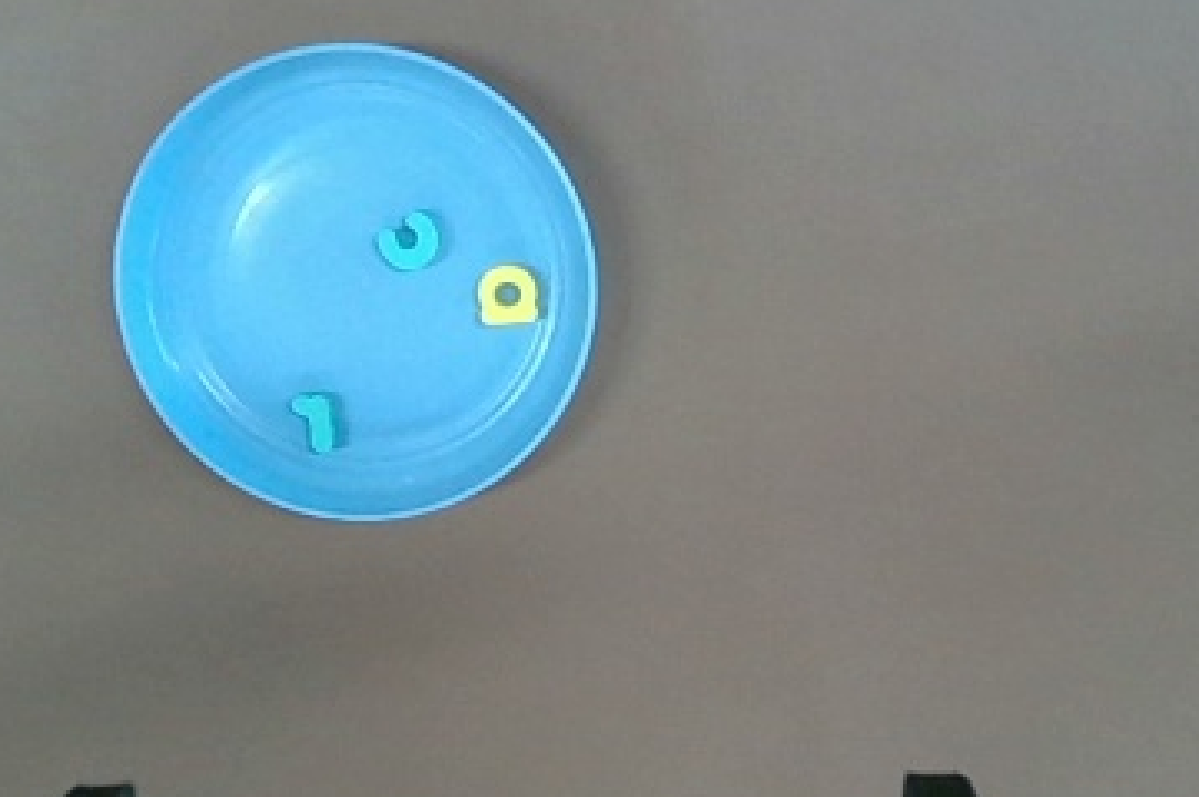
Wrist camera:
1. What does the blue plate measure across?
198 mm.
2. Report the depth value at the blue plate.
555 mm.
